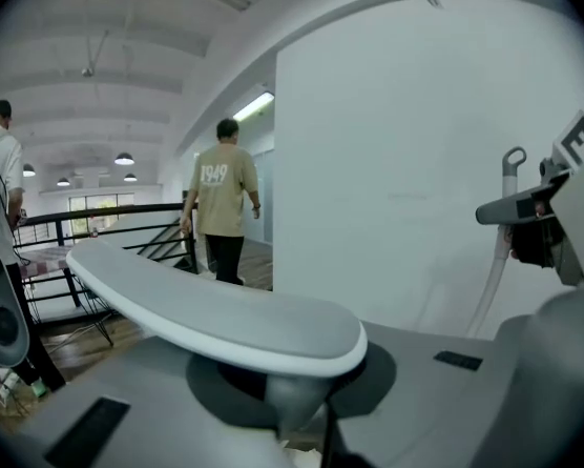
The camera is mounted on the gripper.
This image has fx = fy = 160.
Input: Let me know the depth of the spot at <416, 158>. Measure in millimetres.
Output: 458 mm, roughly.
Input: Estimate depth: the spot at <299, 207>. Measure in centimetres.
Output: The camera is 82.5 cm from the spot at <299, 207>.
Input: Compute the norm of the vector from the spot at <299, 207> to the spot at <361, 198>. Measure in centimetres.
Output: Approximately 32.2 cm.
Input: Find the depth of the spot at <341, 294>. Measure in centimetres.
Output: 72.9 cm, roughly.
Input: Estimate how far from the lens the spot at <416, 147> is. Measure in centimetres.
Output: The camera is 44.9 cm from the spot at <416, 147>.
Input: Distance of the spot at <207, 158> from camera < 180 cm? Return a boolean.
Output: true
